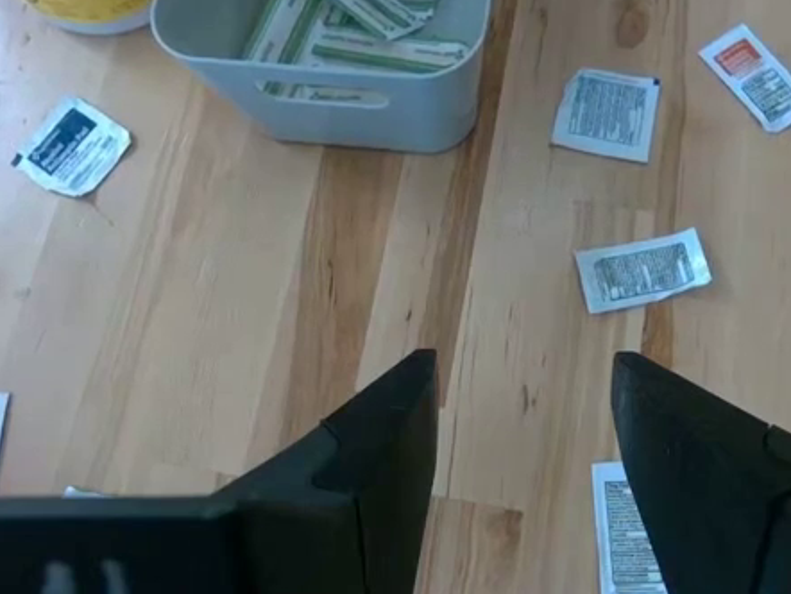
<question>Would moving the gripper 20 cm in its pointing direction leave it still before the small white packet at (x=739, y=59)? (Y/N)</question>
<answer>Y</answer>
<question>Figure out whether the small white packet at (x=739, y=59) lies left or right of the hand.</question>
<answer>right</answer>
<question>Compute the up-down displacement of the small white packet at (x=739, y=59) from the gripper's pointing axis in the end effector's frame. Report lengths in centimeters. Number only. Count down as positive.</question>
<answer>-6.2</answer>
